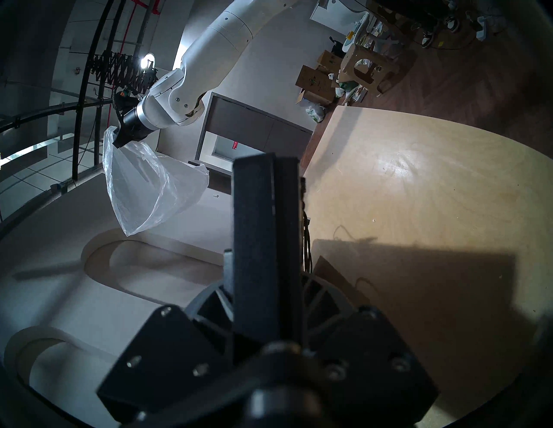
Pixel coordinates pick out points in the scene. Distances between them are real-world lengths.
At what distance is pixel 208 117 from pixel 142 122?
4.035 m

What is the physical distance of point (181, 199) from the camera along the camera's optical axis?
1.757 ft

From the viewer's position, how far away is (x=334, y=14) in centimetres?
260.2

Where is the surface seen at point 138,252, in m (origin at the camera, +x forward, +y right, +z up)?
(2.122, -1.432, -0.431)

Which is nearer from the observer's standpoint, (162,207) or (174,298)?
(162,207)

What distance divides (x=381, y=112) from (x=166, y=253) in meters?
2.425

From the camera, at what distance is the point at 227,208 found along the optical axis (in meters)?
3.525

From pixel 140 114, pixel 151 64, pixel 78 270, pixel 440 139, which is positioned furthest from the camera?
pixel 151 64

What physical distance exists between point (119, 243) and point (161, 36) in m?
4.804

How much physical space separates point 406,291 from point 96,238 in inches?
98.23

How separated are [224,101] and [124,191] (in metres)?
3.982

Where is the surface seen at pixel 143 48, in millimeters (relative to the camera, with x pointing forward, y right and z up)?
(4101, -3025, 3855)

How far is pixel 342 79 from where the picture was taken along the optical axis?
241.6 cm

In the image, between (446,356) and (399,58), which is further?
(399,58)

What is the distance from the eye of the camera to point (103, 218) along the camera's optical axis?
2.048 m

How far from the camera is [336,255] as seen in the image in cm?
38.7

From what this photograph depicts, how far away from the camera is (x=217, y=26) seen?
304mm

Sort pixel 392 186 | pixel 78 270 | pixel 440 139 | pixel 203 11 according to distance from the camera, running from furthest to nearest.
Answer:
1. pixel 203 11
2. pixel 78 270
3. pixel 392 186
4. pixel 440 139

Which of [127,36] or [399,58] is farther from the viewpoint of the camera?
[127,36]

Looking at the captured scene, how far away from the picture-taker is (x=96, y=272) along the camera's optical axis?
171.9 cm

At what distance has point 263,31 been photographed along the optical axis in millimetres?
3251

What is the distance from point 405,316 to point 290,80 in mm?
4280

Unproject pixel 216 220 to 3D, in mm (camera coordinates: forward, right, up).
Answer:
(2802, -740, -105)
